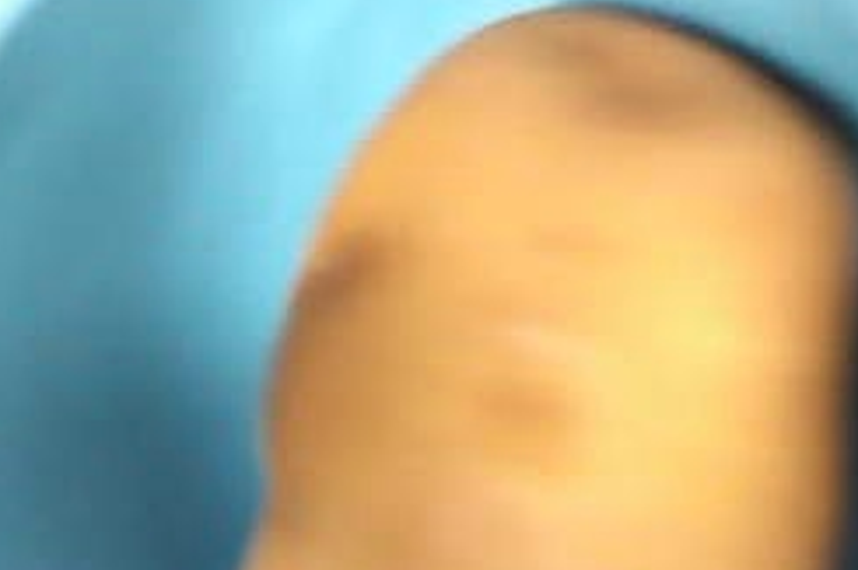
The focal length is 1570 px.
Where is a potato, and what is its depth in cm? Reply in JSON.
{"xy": [551, 442], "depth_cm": 14.7}
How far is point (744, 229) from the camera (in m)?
0.15
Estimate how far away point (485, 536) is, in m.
0.15
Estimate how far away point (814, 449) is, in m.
0.15
